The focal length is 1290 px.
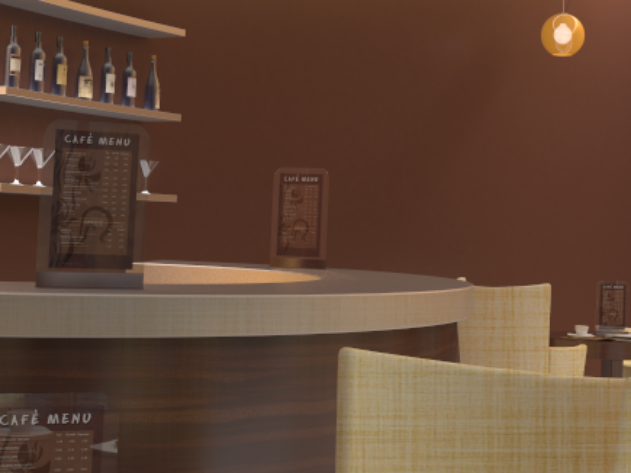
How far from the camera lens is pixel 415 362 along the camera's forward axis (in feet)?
9.15

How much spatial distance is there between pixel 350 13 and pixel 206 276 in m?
3.34

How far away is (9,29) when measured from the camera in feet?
20.1

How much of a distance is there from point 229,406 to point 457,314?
3.09 feet

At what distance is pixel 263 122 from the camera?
7671 millimetres

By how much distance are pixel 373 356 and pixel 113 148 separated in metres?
0.95

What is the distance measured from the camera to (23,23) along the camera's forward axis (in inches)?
245

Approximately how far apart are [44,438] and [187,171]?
532cm

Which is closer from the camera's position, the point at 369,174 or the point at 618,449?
the point at 618,449

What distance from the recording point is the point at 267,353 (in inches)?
130

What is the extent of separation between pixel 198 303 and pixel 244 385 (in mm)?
262

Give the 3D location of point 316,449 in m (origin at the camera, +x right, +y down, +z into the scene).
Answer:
(0.01, 0.55, 3.41)

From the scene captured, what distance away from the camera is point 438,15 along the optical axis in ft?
28.3

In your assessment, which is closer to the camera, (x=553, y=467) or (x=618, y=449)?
(x=618, y=449)

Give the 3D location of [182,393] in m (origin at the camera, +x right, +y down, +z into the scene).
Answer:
(-0.32, 0.38, 3.19)

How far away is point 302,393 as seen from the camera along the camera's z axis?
3.37 m

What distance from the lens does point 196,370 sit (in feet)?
10.5

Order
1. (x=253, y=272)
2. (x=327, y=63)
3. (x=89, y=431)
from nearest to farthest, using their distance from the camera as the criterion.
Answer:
(x=89, y=431) < (x=253, y=272) < (x=327, y=63)

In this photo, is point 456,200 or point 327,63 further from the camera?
point 456,200

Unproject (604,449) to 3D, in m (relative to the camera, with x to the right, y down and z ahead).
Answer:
(0.55, 0.41, 2.45)

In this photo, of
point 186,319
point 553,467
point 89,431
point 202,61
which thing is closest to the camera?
point 89,431

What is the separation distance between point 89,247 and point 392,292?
2.70ft

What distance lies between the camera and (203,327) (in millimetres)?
3150
